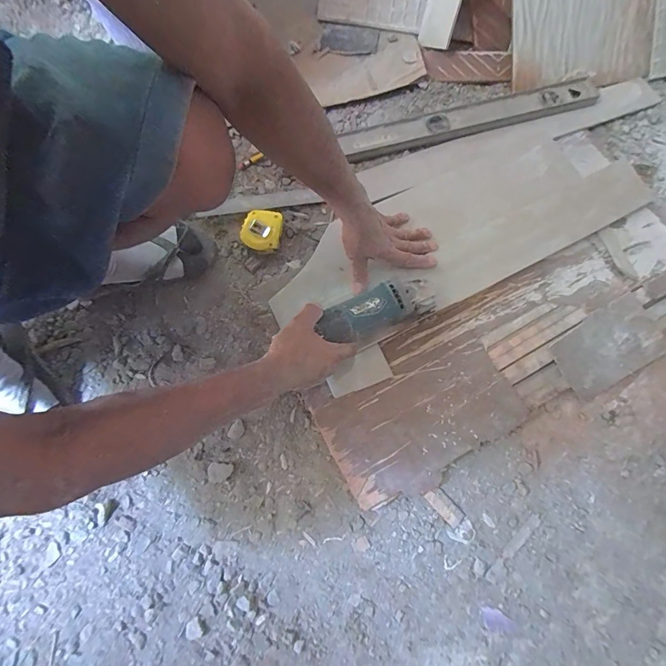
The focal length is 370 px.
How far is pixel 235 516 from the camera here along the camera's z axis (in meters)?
0.564

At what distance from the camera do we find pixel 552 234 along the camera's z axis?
2.129 feet

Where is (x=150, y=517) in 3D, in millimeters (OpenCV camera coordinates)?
(-274, 277, 560)

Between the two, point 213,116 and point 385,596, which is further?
point 385,596

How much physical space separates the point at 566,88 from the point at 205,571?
1056 millimetres

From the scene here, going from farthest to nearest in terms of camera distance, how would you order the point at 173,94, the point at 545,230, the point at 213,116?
1. the point at 545,230
2. the point at 213,116
3. the point at 173,94

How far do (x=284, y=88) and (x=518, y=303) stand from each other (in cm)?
48.3

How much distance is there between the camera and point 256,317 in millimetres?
617

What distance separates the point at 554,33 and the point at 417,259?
0.538 meters

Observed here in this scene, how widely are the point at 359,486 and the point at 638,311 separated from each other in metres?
0.536

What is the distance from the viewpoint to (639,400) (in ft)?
1.954

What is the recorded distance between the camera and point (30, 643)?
1.720ft

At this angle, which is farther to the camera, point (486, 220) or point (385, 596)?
point (486, 220)

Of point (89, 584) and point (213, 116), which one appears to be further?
point (89, 584)

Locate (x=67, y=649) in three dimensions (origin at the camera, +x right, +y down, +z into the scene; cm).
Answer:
(-37.0, 44.2, 52.0)

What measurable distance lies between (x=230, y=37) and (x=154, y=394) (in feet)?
1.013

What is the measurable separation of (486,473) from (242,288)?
493 mm

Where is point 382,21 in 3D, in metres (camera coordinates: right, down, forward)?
(0.106, -0.666, 0.799)

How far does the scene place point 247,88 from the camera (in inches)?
12.86

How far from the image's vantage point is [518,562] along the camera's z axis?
542mm

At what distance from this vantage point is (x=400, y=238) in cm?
62.0

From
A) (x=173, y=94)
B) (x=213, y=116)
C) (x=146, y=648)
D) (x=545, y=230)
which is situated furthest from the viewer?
(x=545, y=230)

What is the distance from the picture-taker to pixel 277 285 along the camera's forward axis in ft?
2.098
